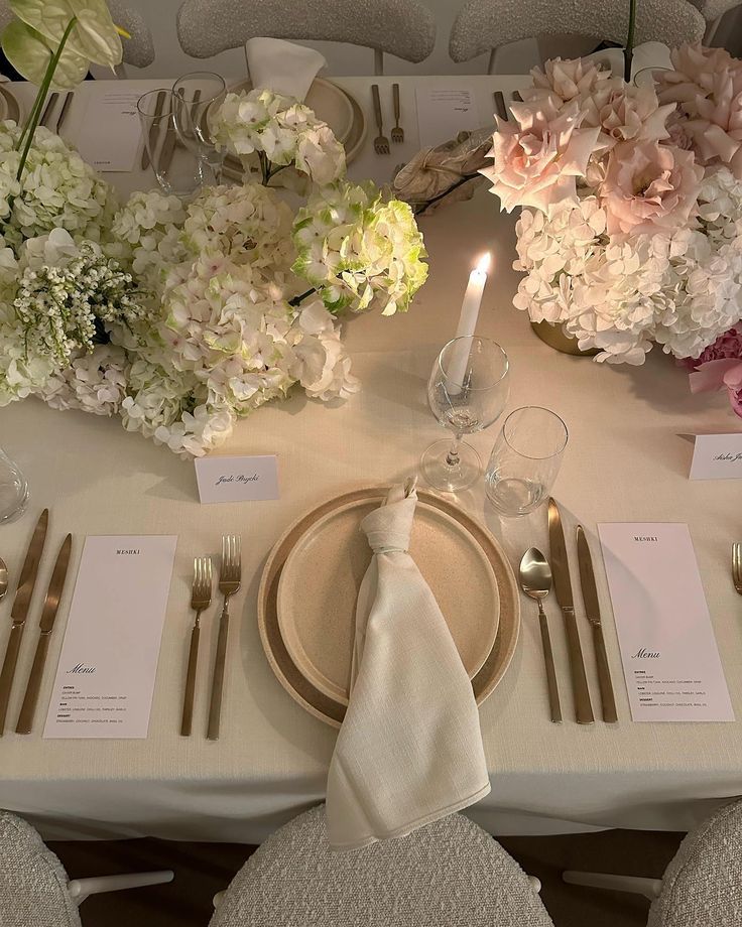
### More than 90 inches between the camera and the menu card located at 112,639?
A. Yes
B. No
B. No

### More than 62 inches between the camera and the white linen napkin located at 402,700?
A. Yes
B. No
B. No

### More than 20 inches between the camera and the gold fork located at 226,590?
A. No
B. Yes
B. Yes

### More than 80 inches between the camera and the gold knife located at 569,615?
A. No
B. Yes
A. No

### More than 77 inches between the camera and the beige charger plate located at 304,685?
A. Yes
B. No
B. No

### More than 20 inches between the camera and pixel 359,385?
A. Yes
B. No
A. Yes

